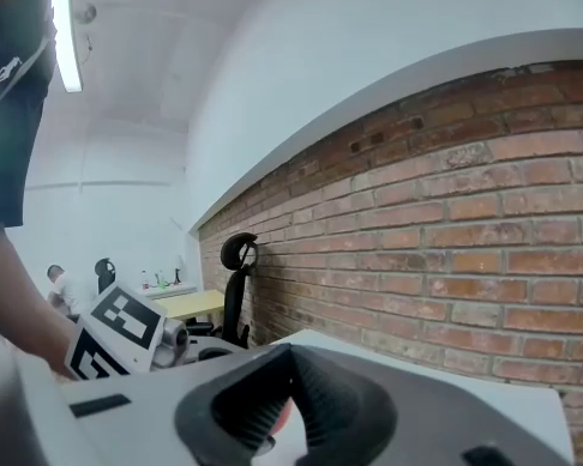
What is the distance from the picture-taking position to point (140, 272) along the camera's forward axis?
1.689 m

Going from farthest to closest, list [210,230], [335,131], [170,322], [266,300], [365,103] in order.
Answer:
[210,230] > [266,300] > [335,131] > [365,103] > [170,322]

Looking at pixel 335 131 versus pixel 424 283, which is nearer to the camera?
pixel 424 283

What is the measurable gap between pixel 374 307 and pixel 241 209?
37.26 inches

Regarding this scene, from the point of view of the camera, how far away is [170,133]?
2170 millimetres

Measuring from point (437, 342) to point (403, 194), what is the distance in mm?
371

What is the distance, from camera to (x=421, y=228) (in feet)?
1.218

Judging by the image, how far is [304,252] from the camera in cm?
68.7

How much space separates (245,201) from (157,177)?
173.3cm

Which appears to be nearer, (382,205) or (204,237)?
(382,205)

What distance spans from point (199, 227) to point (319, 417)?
209.9 centimetres

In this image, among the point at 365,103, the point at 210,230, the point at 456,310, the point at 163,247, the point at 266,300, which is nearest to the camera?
the point at 456,310

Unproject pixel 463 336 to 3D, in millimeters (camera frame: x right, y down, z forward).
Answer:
(381, 216, 264)

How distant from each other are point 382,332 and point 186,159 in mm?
2694

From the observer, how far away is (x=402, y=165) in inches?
16.15

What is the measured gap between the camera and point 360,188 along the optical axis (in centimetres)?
50.7

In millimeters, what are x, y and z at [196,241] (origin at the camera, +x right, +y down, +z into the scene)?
(-1178, 82, 2125)

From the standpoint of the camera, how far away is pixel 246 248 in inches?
32.19

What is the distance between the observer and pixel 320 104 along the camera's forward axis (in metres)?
0.440

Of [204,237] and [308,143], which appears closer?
[308,143]

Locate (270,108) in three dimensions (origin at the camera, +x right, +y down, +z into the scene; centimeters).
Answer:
(-8.1, -47.0, 62.9)

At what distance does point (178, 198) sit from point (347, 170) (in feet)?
7.488

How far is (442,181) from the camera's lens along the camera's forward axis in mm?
336
